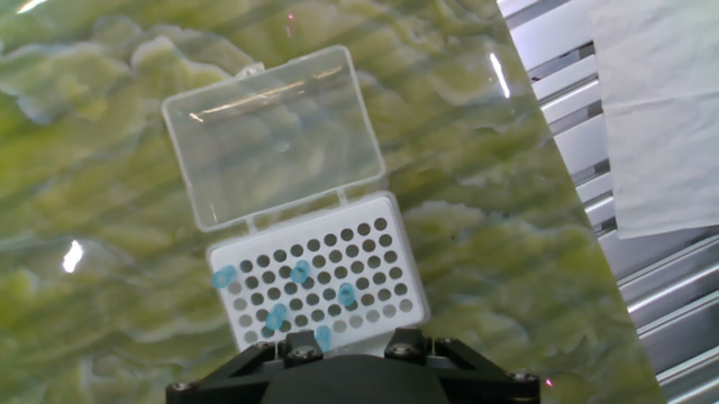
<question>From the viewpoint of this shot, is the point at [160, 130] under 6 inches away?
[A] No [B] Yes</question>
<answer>A</answer>
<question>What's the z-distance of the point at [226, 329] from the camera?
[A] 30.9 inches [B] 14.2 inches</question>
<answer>B</answer>
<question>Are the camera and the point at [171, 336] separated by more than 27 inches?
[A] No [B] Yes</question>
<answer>A</answer>
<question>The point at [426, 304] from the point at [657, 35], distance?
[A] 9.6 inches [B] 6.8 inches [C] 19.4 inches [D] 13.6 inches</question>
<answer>A</answer>
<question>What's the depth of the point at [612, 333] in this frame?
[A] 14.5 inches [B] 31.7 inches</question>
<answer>A</answer>
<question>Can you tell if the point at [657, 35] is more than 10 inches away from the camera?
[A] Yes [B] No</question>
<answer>A</answer>
